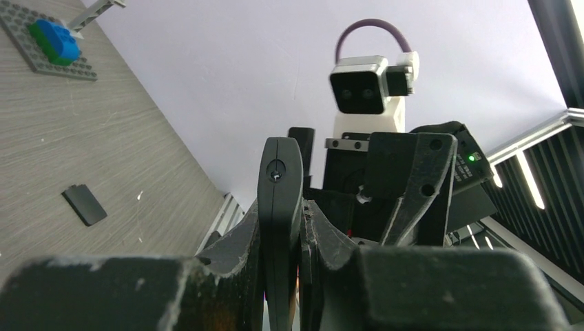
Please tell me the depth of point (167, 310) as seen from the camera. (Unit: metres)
0.030

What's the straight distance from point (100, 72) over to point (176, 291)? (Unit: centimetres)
72.7

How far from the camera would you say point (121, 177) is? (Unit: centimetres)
50.7

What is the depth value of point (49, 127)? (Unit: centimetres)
42.4

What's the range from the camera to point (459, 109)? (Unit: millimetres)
803

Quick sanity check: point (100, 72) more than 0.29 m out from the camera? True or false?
true

